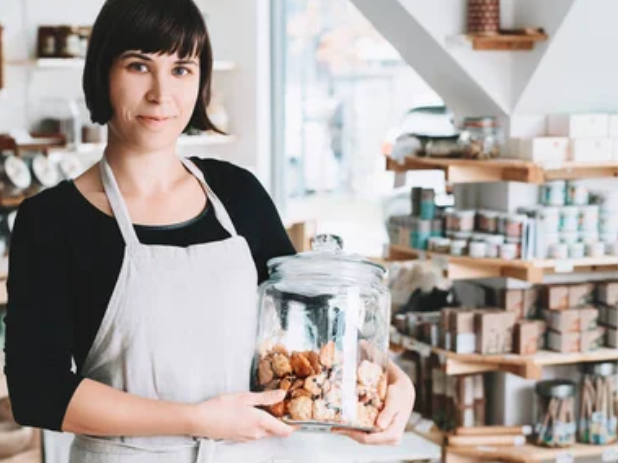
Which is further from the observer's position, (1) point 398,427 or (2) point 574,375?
(2) point 574,375

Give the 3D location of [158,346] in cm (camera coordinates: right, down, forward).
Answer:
(-23, 18, 207)

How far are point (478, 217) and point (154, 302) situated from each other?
105 inches

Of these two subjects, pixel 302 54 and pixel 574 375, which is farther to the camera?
pixel 302 54

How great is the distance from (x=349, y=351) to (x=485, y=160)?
2.32 metres

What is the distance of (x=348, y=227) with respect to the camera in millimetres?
8126

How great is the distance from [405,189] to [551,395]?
3319 mm

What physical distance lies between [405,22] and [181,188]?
8.19 ft

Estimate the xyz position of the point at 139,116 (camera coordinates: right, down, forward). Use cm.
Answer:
(-26, -17, 206)

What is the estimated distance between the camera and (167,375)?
6.78ft

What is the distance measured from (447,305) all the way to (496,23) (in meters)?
1.03

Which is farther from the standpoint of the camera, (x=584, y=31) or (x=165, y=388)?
(x=584, y=31)

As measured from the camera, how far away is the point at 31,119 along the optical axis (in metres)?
6.47

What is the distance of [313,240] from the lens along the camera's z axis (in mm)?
2328

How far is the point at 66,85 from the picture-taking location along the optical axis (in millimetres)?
6689

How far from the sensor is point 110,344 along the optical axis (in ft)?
6.77

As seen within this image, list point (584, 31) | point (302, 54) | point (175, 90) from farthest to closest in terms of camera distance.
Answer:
point (302, 54)
point (584, 31)
point (175, 90)

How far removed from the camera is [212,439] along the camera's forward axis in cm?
207

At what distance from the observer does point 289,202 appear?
8.08 metres

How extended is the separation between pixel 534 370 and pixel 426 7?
1244 mm

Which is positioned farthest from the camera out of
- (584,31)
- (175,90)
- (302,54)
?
(302,54)

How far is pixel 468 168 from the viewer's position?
177 inches

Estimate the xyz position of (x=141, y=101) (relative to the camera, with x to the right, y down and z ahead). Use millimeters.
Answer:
(-254, -196, 2046)
